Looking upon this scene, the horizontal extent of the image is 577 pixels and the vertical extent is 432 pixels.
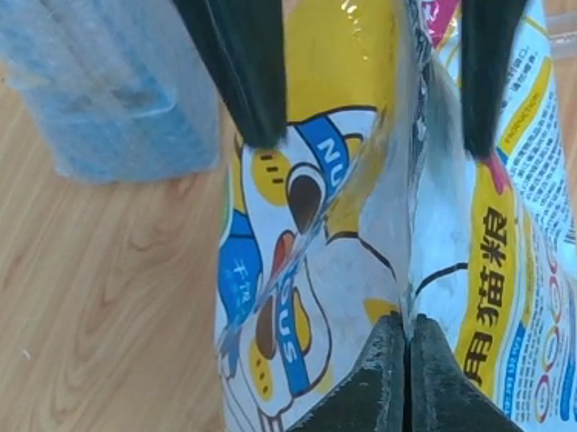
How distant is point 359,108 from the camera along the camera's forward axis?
0.211m

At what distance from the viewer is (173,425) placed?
1.380ft

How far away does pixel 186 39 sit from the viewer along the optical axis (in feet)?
1.457

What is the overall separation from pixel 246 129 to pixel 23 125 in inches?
15.78

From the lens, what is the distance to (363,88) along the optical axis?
21.1 centimetres

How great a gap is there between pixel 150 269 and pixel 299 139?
246 millimetres

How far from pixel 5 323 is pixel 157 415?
120mm

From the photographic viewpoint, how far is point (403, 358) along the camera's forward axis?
115 mm

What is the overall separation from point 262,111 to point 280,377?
98mm

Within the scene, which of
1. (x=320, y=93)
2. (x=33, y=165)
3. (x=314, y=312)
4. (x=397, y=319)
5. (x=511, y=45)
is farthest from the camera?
(x=33, y=165)

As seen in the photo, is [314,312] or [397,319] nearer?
[397,319]

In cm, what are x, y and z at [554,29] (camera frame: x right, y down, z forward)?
(17.6, -12.5, 42.4)

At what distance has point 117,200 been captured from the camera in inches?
18.68

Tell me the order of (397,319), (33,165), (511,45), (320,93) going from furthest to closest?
(33,165) → (320,93) → (397,319) → (511,45)

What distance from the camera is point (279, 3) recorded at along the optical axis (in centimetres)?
15.3

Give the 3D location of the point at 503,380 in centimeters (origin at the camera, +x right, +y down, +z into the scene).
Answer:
(5.7, 4.4, 16.8)

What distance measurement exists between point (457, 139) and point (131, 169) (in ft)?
1.075

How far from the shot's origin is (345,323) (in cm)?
17.2

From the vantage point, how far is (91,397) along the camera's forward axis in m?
0.437

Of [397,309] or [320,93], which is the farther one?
[320,93]

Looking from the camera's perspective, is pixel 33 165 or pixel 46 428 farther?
pixel 33 165

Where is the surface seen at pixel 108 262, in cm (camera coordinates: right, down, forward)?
(-11.4, 3.1, 46.2)

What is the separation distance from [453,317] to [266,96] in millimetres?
63
